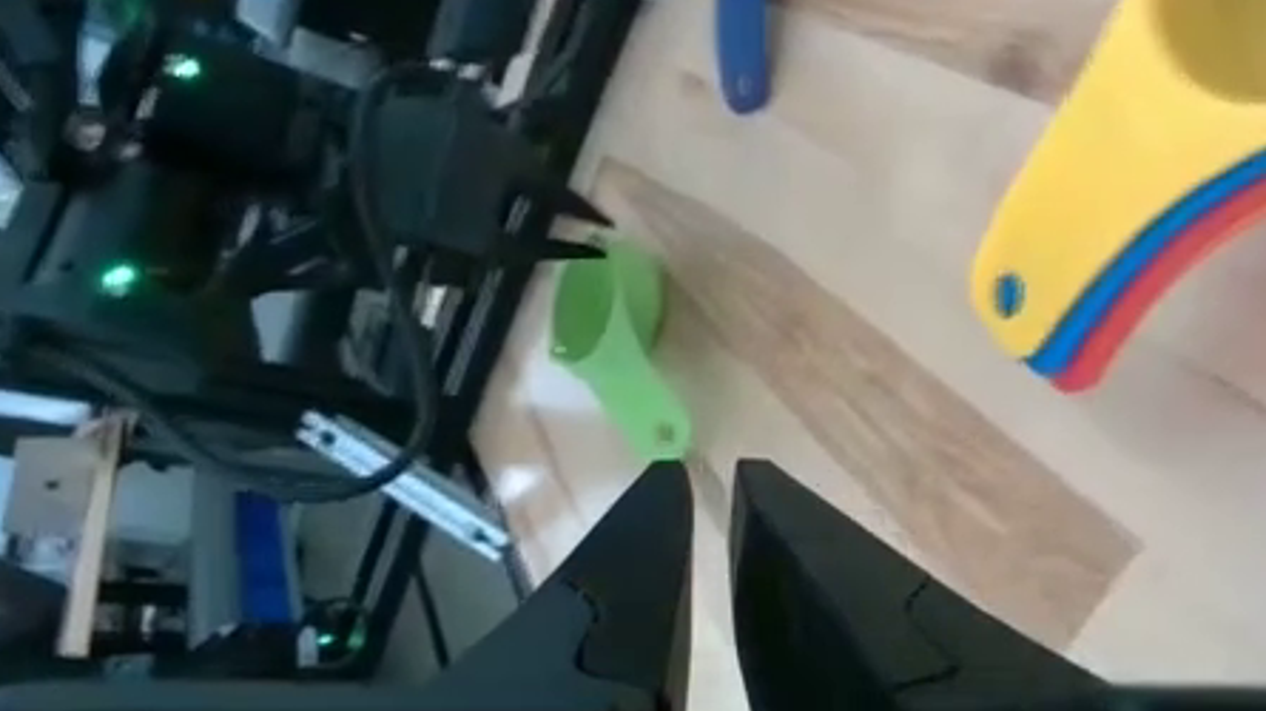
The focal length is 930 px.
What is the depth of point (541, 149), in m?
0.558
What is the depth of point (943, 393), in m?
0.290
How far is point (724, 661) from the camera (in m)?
0.354
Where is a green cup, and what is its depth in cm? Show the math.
Pixel: (607, 294)
Opposite edges: (598, 261), (631, 445)
Size in pixels = sqrt((631 - 598)^2 + (445 - 261)^2) = 187 px
Actual size ≈ 9.0 cm
Distance = focal length * actual size / size in pixels = 930 * 9.0 / 187 = 44.8 cm
